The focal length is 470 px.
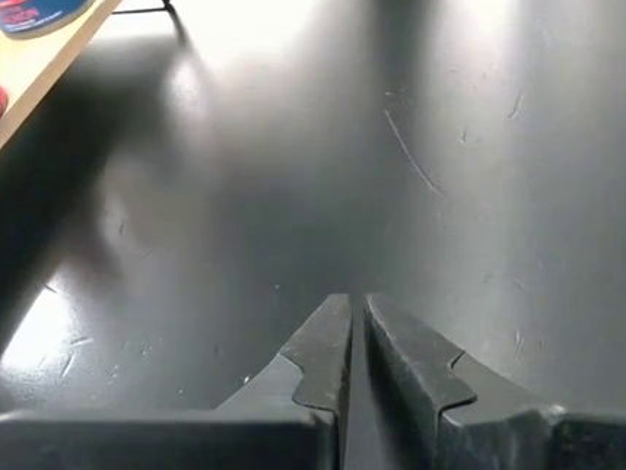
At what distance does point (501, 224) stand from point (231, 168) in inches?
5.88

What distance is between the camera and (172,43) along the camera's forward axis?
14.75 inches

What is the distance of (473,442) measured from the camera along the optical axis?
0.052 meters

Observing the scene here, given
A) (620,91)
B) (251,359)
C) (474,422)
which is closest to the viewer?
(474,422)

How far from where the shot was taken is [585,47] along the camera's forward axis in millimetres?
261

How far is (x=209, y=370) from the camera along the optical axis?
204 mm

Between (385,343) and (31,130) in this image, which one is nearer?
(385,343)

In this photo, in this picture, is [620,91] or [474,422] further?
[620,91]

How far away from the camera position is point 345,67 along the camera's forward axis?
0.302m

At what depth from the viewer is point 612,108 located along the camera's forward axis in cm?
23.2

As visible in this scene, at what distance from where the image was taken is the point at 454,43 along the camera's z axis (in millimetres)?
291

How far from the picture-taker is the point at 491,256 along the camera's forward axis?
0.202 metres

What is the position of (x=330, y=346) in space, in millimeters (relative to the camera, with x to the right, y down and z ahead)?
(3, 18, 76)

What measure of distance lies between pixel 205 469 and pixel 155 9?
0.454 metres

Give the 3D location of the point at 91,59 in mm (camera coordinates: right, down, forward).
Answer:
(-183, -145, 390)

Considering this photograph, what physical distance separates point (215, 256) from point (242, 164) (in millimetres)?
62

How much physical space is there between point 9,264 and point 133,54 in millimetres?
196

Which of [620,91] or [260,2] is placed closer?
[620,91]

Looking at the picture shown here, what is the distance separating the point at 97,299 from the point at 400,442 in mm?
206

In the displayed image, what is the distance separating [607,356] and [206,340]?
0.527 feet

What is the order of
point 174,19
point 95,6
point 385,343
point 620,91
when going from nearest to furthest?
point 385,343
point 620,91
point 95,6
point 174,19

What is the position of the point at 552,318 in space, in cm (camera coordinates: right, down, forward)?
(9.2, 3.2, 18.1)

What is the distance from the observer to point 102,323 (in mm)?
232
